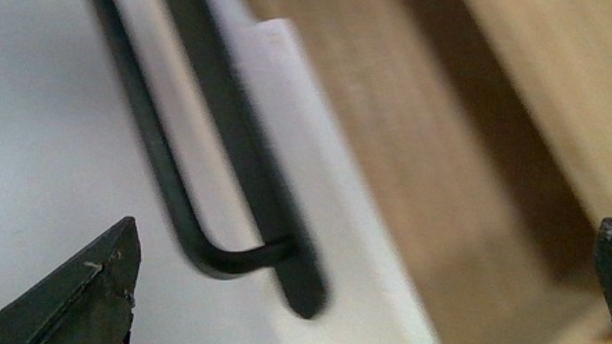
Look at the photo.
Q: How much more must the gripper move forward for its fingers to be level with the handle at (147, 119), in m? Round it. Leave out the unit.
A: 0.07
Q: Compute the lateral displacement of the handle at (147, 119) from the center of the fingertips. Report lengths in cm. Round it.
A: left: 6
